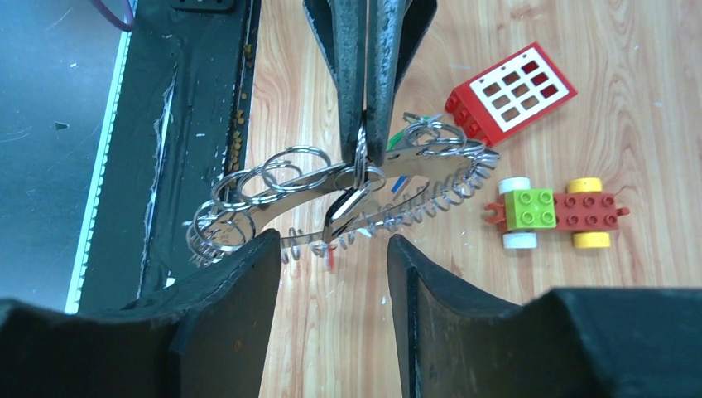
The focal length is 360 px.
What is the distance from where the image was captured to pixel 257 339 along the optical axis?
0.11 metres

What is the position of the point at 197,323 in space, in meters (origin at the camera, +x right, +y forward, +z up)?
(-0.028, 0.067, -0.024)

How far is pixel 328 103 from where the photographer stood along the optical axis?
35.8 cm

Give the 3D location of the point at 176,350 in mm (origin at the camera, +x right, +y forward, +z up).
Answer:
(-29, 60, -26)

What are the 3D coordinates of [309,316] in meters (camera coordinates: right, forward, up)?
(-0.034, 0.318, -0.107)

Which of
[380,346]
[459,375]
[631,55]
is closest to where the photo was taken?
[459,375]

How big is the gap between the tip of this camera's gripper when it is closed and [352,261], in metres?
0.18

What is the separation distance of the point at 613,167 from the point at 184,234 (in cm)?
41.7

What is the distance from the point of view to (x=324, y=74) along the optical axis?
1.198 ft

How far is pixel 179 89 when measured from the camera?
0.36 m

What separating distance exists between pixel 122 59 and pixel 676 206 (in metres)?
0.57

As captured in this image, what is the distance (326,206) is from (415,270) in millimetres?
243

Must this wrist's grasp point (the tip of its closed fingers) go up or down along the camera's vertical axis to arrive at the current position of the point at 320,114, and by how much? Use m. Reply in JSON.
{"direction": "up", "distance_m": 0.100}

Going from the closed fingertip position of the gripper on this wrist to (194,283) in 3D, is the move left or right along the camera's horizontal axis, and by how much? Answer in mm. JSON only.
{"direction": "left", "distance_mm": 35}

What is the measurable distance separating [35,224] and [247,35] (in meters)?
0.28

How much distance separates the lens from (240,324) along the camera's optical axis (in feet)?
0.30

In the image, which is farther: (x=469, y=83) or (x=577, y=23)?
(x=577, y=23)

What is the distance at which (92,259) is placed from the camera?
328 millimetres

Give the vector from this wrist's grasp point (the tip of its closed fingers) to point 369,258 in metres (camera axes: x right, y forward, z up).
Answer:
(0.026, 0.178, -0.038)

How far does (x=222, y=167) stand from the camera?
348 mm

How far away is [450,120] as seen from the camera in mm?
351

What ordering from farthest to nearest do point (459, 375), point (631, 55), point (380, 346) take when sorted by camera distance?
point (631, 55) → point (380, 346) → point (459, 375)

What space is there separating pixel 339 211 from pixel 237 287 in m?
0.07

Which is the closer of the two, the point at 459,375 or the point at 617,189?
the point at 459,375

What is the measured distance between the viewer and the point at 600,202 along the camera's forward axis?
0.30m

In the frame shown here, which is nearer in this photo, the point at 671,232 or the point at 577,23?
the point at 671,232

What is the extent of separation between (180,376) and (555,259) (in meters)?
0.34
